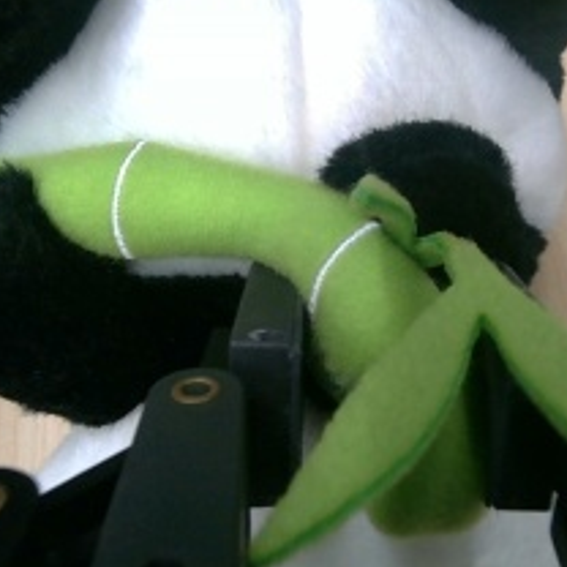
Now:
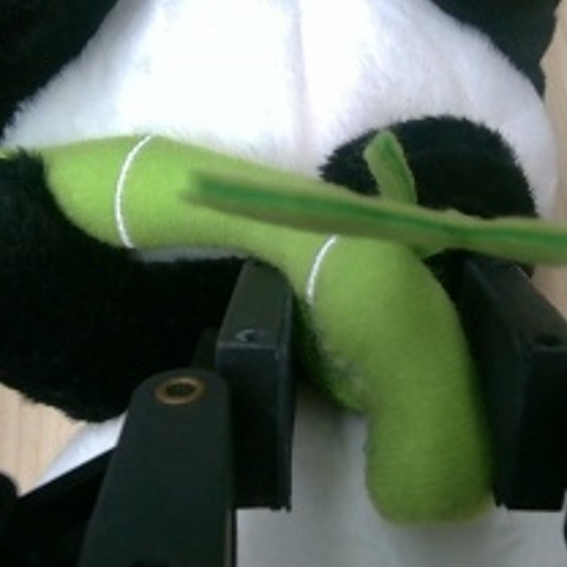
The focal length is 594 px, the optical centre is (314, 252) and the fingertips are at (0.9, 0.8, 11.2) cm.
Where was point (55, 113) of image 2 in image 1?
[43, 117]
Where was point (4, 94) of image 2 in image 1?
out of view
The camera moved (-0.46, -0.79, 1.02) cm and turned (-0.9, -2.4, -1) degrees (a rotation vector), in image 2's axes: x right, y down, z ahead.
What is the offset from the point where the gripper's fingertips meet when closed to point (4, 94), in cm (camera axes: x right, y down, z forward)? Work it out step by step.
Match in image 1: out of view, so can't triangulate
Depth by eye ≈ 12.8 cm
Right of the camera = (x - centre x) * depth / focal length = (4 - 314) * 12.8 / 594 = -6.7 cm
Down from the camera = (y - centre y) * depth / focal length = (94 - 252) * 12.8 / 594 = -3.4 cm
From the fingertips = (right, down, depth) - fingertips = (-6.7, -3.4, 12.8) - (0.9, 0.8, 11.2) = (-7.6, -4.2, 1.6) cm
Between the fingers? no
